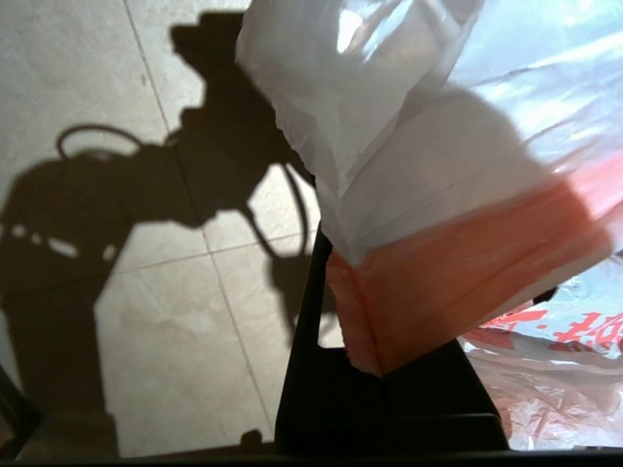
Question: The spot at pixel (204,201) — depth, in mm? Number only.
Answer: 465

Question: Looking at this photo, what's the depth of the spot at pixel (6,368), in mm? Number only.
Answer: 532

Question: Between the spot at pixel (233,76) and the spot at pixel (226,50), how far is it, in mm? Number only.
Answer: 24

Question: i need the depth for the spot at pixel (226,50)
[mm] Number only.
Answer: 408

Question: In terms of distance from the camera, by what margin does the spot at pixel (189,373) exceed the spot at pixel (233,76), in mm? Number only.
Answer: 136

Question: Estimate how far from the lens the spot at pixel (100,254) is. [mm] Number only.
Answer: 481

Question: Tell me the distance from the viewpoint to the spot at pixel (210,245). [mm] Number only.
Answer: 485

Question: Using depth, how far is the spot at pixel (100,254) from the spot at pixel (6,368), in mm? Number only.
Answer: 212

